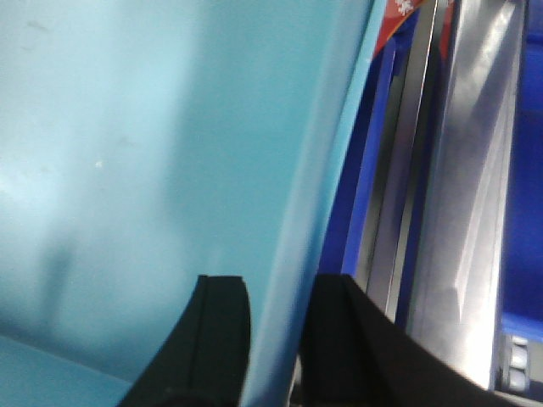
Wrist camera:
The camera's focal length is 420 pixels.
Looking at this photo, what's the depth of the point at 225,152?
18.1 cm
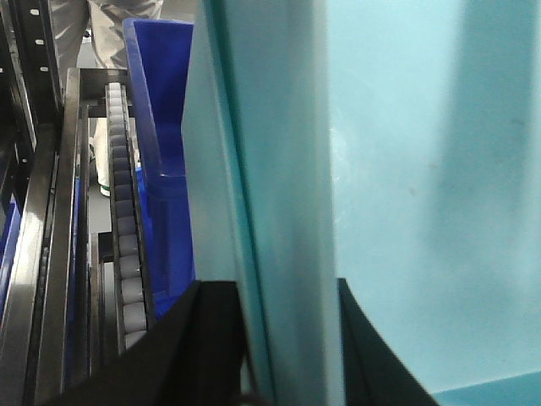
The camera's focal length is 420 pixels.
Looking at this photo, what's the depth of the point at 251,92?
11.0 cm
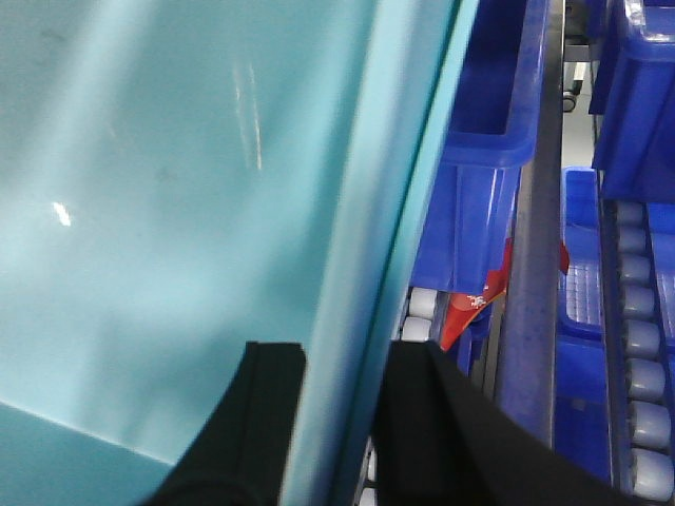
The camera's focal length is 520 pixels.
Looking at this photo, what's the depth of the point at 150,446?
20.3 cm
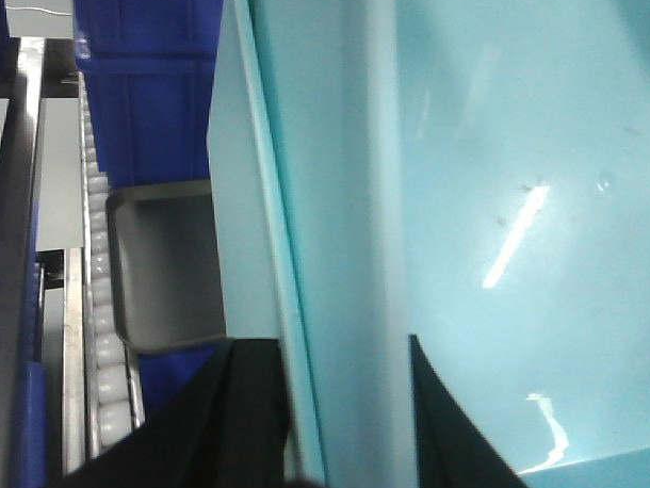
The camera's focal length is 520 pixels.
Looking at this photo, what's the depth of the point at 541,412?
22.9 cm
